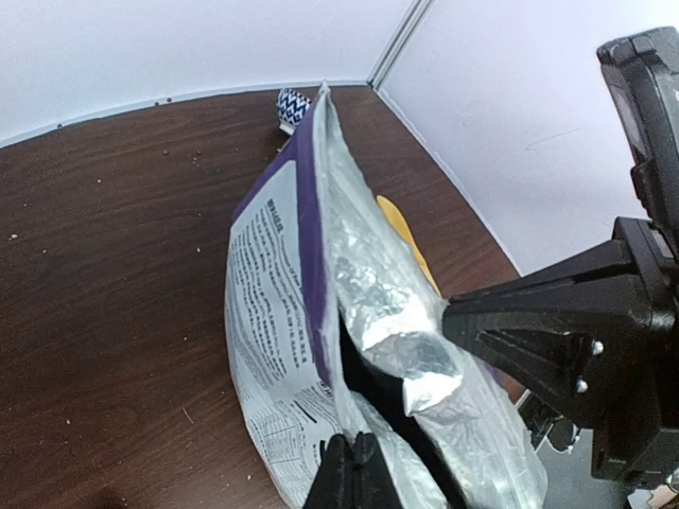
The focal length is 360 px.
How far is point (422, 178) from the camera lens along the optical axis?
669 millimetres

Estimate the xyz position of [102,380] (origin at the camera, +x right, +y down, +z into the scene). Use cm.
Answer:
(-25.3, 11.8, 29.4)

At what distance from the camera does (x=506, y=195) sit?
26.79 inches

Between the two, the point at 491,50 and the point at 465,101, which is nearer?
the point at 491,50

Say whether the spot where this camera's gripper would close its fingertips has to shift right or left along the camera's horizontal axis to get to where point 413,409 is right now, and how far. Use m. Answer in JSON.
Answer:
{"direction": "right", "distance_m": 0.025}

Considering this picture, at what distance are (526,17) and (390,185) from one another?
42.9cm

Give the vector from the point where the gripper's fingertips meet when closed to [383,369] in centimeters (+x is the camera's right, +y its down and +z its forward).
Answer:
(1.3, -1.2, 4.5)

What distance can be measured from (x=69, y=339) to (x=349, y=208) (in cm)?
35.1

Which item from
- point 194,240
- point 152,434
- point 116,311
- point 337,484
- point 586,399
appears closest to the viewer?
point 337,484

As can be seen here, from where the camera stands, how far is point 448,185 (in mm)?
695

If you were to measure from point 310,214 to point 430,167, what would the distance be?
0.630 metres

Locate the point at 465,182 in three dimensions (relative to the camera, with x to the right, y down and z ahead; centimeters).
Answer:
(25.7, -18.2, 74.6)

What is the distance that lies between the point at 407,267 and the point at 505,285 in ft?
0.135

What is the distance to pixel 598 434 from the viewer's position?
0.345 feet

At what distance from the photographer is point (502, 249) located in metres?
0.667

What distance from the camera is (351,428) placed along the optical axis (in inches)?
3.67

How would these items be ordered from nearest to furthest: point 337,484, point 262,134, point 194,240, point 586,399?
point 337,484 < point 586,399 < point 194,240 < point 262,134

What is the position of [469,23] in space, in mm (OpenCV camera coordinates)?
(247, -495, 588)

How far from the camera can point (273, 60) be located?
600mm

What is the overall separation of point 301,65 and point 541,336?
2.291 ft

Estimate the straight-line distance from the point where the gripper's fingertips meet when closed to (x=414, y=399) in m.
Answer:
0.050

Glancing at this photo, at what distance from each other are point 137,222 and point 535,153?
678mm

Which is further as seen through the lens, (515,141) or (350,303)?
(515,141)

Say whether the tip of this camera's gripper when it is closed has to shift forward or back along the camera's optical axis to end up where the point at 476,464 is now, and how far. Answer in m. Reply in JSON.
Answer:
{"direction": "forward", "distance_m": 0.033}

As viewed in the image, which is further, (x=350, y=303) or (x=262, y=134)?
(x=262, y=134)

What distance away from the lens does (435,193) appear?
0.661 metres

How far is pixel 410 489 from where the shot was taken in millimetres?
109
